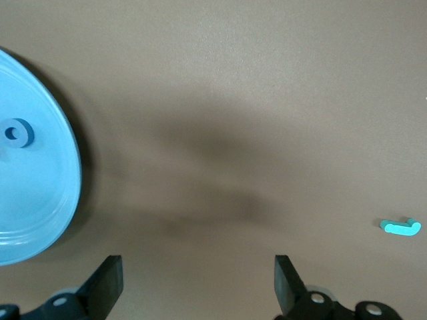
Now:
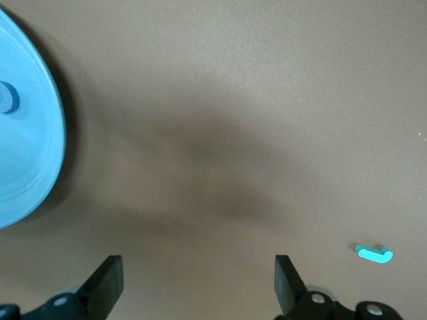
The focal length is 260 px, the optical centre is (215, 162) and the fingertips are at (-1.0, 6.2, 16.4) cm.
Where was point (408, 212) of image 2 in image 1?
out of view
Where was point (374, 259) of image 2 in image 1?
[402, 232]
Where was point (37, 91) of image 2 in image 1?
[48, 122]
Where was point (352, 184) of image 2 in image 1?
[366, 160]
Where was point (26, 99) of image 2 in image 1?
[39, 131]
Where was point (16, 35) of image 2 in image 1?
[22, 74]
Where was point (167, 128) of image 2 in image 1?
[173, 135]
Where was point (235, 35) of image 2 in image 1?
[224, 34]
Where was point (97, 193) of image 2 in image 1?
[118, 208]
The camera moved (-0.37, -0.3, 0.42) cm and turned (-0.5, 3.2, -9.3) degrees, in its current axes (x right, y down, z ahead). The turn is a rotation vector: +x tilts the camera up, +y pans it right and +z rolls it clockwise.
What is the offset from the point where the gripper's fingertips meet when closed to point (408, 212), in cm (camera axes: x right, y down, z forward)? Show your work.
In image 1: out of view, so can't triangulate
Depth by eye: about 23.9 cm
Right of the camera: about 18.0 cm
Down from the camera: about 4.7 cm
From the fingertips = (right, down, depth) - fingertips = (18.0, 4.7, 23.9) - (-1.0, 6.2, 16.4) = (19.0, -1.5, 7.5) cm
Would closing now pinch that exact spot? no
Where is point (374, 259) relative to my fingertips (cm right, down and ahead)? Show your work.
In image 1: (402, 232)
Lens distortion: small
Corrected for the turn = (402, 232) rotated by (0.5, -3.2, 9.3) degrees = (368, 254)
Disparity in x = 368 - 374 = -6 px, too small to triangulate
Depth by eye: about 23.8 cm
Right of the camera: about 14.8 cm
Down from the camera: about 8.9 cm
From the fingertips = (right, down, depth) - fingertips = (14.8, 8.9, 23.8) - (-1.0, 6.2, 16.4) = (15.8, 2.7, 7.4) cm
Would closing now pinch that exact spot? no
